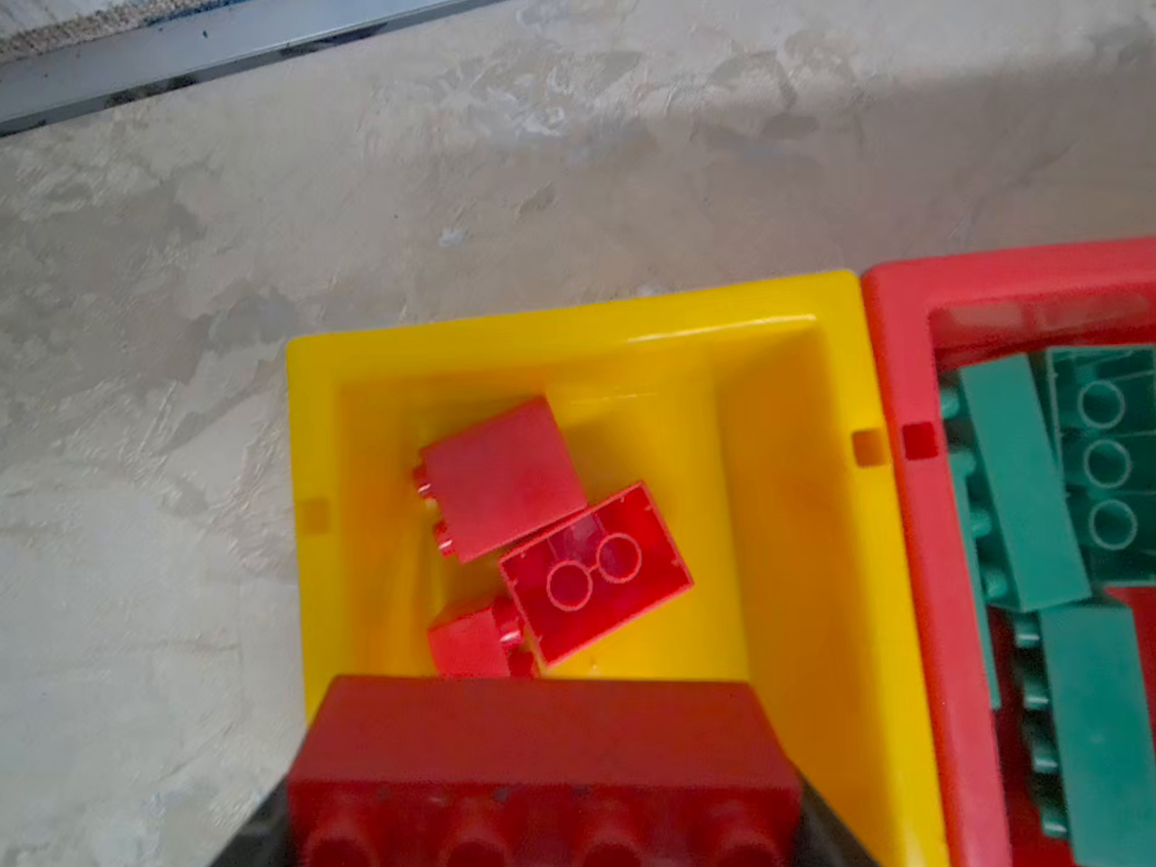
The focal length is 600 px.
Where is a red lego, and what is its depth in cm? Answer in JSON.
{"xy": [501, 482], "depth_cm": 16.6}
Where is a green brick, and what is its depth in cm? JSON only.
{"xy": [1076, 659], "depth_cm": 16.0}
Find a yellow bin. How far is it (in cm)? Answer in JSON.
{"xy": [789, 602], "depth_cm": 15.5}
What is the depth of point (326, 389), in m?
0.123
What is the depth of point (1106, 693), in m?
0.157
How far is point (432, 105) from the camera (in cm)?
21.0
